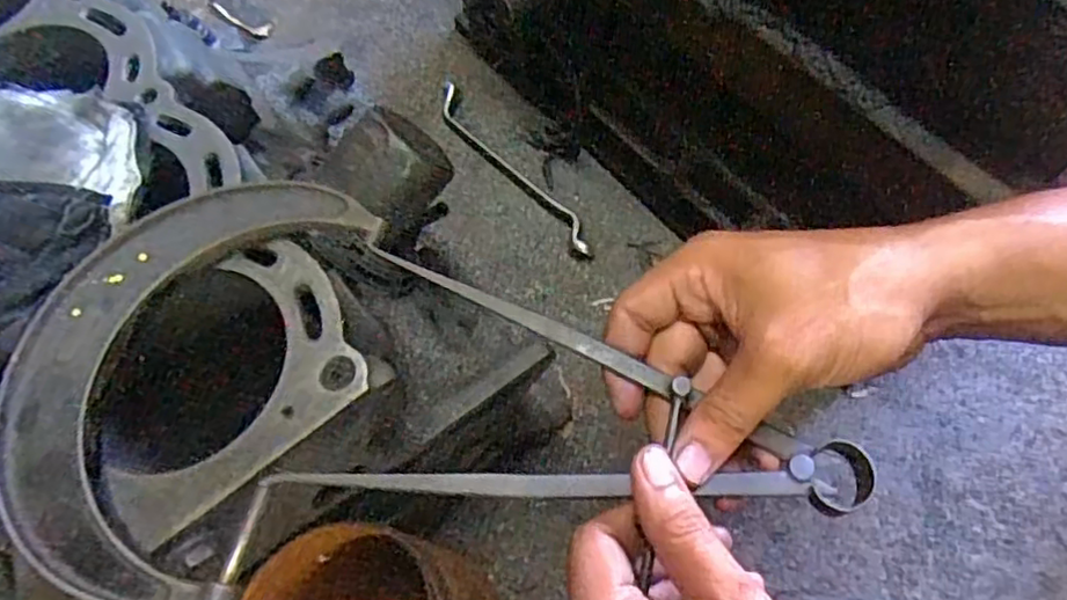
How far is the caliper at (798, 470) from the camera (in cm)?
27.9
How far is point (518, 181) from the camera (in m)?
0.65
